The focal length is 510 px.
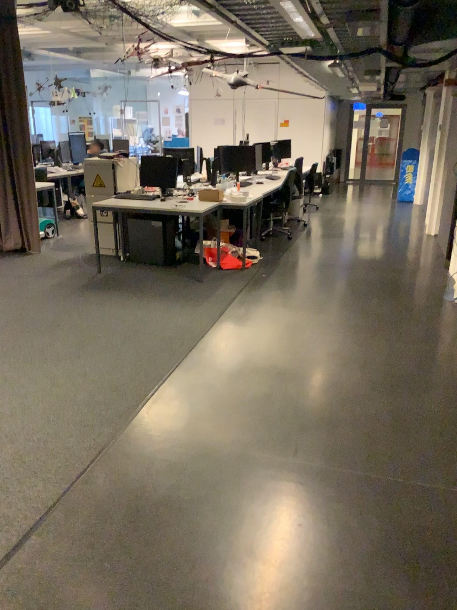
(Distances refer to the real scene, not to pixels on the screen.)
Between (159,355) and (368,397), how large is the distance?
1397 millimetres

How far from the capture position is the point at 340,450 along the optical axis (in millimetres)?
2447

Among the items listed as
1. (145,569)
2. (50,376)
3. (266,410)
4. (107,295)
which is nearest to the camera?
(145,569)

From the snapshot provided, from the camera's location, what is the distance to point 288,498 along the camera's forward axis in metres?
2.12

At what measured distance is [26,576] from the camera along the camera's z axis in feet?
5.75

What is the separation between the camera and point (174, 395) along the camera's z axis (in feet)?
9.63

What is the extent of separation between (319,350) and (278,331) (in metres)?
0.43

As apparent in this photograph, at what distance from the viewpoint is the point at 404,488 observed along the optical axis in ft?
7.16

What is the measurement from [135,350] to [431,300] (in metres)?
2.65

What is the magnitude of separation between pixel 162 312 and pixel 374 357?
1767mm

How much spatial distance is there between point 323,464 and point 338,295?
2.55 meters

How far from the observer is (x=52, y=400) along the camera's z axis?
113 inches

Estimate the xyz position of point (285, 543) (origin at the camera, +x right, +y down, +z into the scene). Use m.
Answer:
(0.22, 0.92, 1.89)

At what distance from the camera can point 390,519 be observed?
2.01 metres

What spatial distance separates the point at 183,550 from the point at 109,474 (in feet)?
1.86

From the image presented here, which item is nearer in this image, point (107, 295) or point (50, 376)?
point (50, 376)

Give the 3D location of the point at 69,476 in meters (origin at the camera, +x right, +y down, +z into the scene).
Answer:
(-0.70, 0.79, 2.24)

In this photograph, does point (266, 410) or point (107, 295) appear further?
point (107, 295)

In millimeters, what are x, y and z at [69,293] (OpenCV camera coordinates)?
(-1473, -48, 4699)

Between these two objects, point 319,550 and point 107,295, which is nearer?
point 319,550

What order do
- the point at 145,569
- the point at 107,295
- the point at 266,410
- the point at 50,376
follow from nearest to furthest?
the point at 145,569 → the point at 266,410 → the point at 50,376 → the point at 107,295

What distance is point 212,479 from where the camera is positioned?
225cm

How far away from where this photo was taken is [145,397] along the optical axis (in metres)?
2.90
